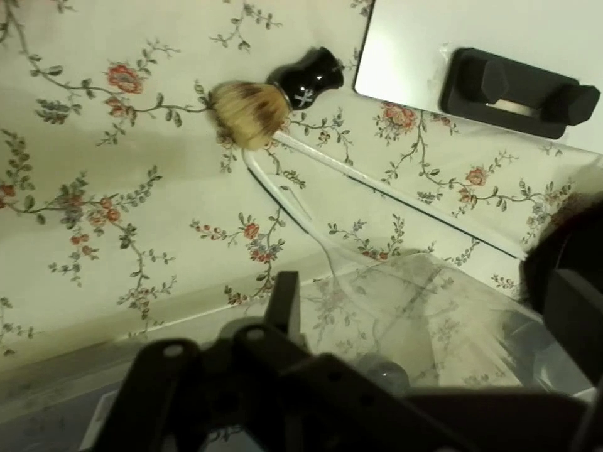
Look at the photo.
Find the depth of the white board seen at (412, 56). 0.418 metres
is the shaving brush seen at (252, 113) more distant from the lens than point (594, 174) no
how far is it the shaving brush seen at (252, 113) to point (106, 311) 0.226 metres
Determine whether point (575, 355) is located at a distance greater than 0.07 metres from the camera. yes
